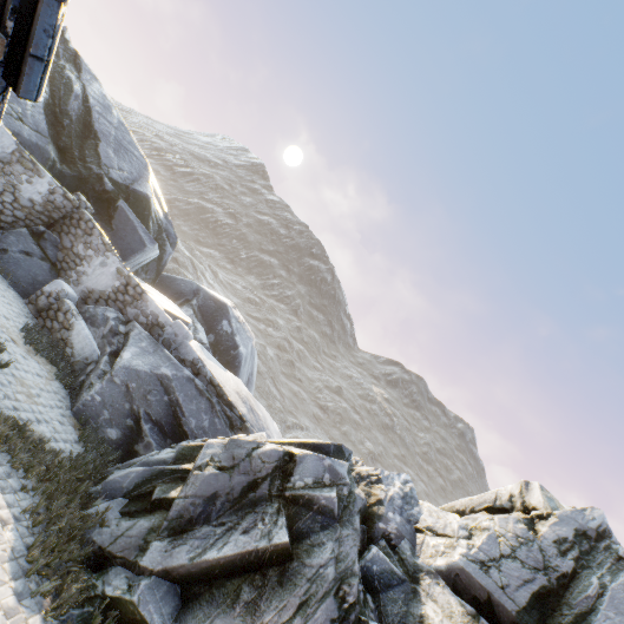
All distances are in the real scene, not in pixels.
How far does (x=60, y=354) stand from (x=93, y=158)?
965 cm

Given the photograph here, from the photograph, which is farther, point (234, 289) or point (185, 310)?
point (234, 289)

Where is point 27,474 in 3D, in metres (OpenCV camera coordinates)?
(-4.76, 2.70, 6.28)

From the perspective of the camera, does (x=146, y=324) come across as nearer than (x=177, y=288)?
Yes

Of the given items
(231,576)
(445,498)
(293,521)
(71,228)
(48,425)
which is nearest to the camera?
(231,576)

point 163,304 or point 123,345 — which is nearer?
point 123,345

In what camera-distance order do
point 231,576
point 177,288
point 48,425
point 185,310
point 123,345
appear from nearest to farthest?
point 231,576 < point 48,425 < point 123,345 < point 185,310 < point 177,288

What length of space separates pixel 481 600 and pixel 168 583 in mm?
4809

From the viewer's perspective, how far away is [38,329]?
33.6ft

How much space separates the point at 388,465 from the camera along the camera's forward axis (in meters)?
64.4

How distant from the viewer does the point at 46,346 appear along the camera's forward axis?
10.0 m

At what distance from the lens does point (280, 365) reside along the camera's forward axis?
56.9m

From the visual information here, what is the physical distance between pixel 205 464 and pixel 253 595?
7.85 ft

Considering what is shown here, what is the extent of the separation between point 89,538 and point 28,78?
7427mm

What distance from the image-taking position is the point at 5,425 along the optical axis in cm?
646

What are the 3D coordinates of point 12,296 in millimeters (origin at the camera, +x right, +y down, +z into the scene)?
(-8863, -475, 10759)

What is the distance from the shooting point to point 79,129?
1595 centimetres

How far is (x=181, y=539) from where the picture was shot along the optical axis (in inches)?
254

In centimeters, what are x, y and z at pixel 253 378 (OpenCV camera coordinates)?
(-411, 446, 2613)

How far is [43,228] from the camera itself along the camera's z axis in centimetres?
1257

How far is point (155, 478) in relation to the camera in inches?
306

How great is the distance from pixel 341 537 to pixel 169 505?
3209 millimetres

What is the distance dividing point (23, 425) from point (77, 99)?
51.3 ft
